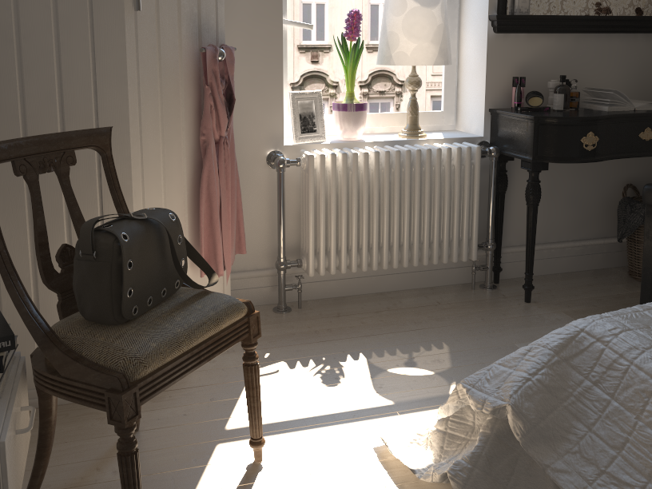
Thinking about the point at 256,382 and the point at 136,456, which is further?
the point at 256,382

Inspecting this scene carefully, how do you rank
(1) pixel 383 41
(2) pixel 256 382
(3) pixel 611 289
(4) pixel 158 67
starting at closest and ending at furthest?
(2) pixel 256 382 < (4) pixel 158 67 < (1) pixel 383 41 < (3) pixel 611 289

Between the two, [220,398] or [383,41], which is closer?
[220,398]

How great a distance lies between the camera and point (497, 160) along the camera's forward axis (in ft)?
10.5

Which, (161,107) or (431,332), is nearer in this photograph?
(161,107)

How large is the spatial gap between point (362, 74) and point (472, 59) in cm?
52

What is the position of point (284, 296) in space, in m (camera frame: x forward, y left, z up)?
(3.02, 0.18, -0.21)

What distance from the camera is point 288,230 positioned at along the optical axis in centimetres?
307

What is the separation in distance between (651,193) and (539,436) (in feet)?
4.90

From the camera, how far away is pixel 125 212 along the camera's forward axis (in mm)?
1974

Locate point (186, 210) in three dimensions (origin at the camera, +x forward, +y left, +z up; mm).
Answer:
(2440, 484, 118)

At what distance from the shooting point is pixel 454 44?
3.33 metres

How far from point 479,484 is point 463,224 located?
65.2 inches

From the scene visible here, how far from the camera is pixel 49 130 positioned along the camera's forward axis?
2053mm

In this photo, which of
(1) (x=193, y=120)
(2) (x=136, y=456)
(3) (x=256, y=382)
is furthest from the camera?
(1) (x=193, y=120)

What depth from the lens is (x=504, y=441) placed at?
5.48 ft

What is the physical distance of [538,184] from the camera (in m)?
3.00

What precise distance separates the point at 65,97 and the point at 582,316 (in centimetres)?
220

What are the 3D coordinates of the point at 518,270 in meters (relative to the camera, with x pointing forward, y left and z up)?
(3.47, -0.92, -0.12)

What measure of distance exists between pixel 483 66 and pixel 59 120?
1.93 m

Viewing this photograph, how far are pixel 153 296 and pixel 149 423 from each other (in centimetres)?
62

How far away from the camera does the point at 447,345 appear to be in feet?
8.95

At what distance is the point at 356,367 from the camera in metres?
2.55
